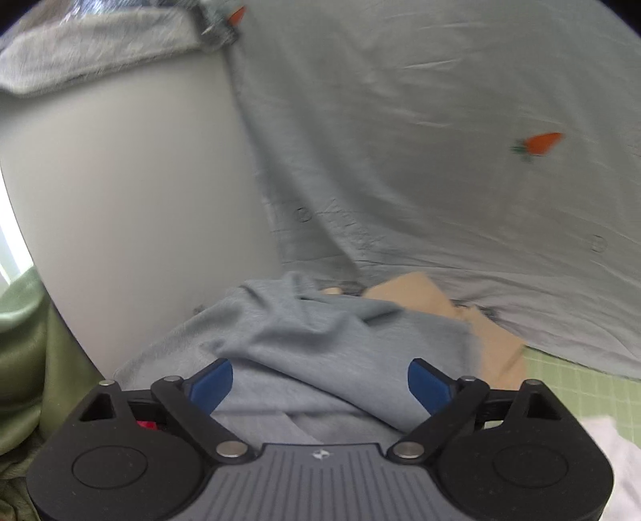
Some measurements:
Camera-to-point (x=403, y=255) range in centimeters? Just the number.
48.2

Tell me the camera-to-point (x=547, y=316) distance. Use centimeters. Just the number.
37.9

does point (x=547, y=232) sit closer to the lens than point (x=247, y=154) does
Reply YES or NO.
YES

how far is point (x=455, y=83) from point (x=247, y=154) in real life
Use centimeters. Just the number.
34.3

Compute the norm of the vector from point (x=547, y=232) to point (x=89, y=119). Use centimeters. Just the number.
62.5

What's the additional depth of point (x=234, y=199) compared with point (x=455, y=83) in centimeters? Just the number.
19.8

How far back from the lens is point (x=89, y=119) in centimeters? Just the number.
23.7

